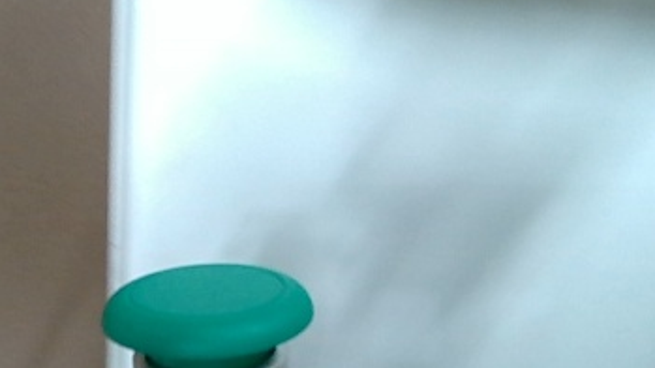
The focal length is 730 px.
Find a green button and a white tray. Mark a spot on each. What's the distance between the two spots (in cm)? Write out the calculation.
Green button: at (207, 322), depth ≈ 12.6 cm
White tray: at (554, 164), depth ≈ 26.8 cm
Offset across the image ≈ 12.2 cm
Depth offset = 26.8 − 12.6 = 14.2 cm
Distance = √(offset across the image² + depth offset²) = √(12.2² + 14.2²) = 18.7 cm
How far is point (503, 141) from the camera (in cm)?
26.6
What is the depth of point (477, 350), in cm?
29.1
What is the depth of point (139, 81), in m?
0.278
